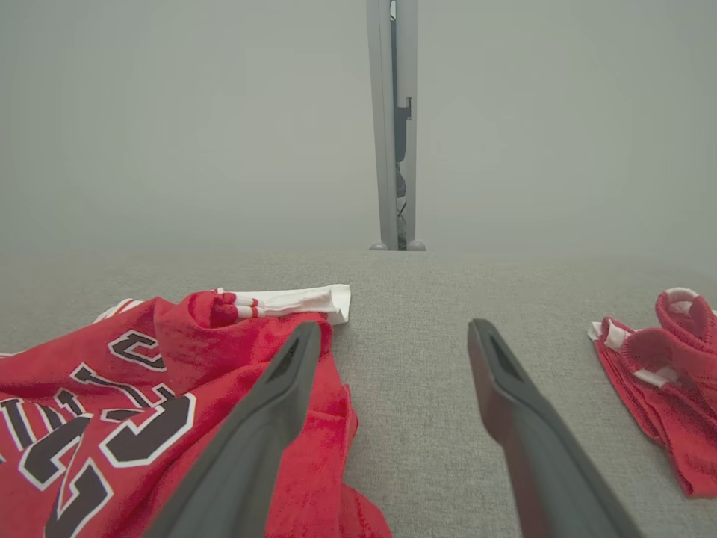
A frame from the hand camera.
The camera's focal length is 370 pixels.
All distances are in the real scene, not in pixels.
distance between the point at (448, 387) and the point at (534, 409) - 18.0 cm
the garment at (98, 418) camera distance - 19.1 cm
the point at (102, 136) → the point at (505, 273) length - 77.1 cm
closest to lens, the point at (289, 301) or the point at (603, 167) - the point at (289, 301)
